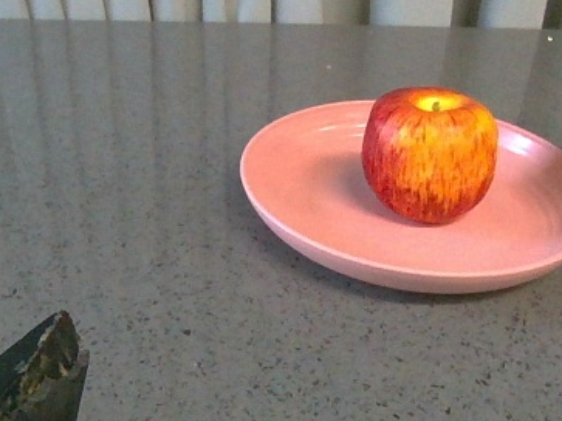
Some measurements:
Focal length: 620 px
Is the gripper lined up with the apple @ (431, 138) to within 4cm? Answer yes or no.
no

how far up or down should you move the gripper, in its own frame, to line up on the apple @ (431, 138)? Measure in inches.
down: 2.4in

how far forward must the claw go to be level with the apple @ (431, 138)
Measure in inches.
7.8in

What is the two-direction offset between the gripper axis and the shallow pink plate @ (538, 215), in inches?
right: 5.4in, then down: 4.4in

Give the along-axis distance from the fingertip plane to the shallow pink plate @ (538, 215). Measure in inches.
8.2in

